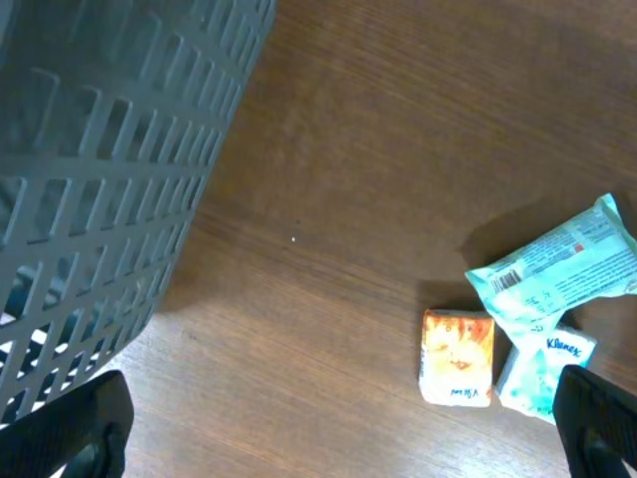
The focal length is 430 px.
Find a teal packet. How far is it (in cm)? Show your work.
Position in the image: (581, 264)
Opposite edges: (496, 322), (636, 243)
Size in pixels = √((636 - 496)² + (322 - 243)²) = 161 px
True size ≈ 11.6 cm
Depth = focal length · true size / size in pixels = 430 · 11.6 / 161 = 31.0 cm
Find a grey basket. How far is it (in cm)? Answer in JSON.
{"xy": [81, 92], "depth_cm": 16.0}
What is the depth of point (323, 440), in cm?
39.0
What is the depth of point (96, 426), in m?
0.084
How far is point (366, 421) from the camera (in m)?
0.384
